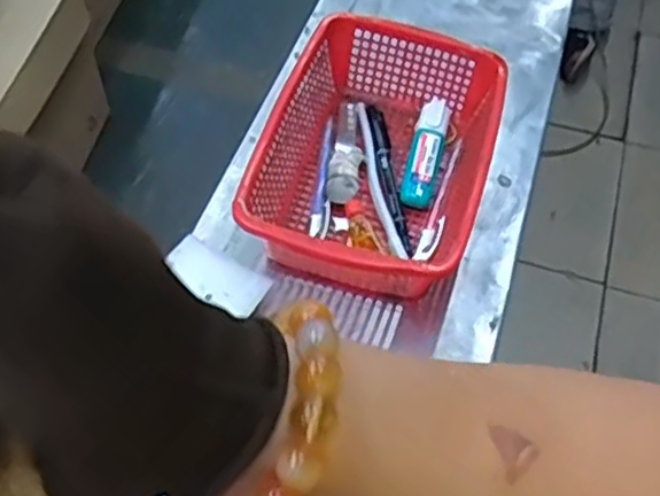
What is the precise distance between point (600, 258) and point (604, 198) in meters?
0.168

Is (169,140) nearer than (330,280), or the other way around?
(330,280)

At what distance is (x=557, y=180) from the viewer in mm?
1619

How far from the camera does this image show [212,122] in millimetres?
655

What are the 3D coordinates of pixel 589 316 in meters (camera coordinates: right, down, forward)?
(0.478, 0.126, 1.426)

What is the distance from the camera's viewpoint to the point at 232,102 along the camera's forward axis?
26.28 inches

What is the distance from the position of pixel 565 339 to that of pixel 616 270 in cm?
22.9

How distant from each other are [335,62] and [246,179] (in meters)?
0.162

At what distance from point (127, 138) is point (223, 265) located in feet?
0.653

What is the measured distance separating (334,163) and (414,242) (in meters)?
0.086

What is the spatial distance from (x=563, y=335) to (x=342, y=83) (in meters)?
0.888

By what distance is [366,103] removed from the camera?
64.5 cm

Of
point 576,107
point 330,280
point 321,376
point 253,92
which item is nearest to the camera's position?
point 321,376

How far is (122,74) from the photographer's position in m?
0.690

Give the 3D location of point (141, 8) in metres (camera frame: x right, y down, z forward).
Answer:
(-0.175, -0.223, 0.737)

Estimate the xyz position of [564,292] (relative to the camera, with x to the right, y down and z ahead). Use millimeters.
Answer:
(438, 83, 1447)

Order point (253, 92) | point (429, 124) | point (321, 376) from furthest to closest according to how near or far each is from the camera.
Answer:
point (253, 92) > point (429, 124) > point (321, 376)

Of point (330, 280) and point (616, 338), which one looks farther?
point (616, 338)

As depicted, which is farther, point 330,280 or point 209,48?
point 209,48

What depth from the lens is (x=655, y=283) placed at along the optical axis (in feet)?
4.926

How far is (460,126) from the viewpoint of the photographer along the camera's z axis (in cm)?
62.7

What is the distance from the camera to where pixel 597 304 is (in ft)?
4.749

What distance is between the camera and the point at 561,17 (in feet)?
2.455
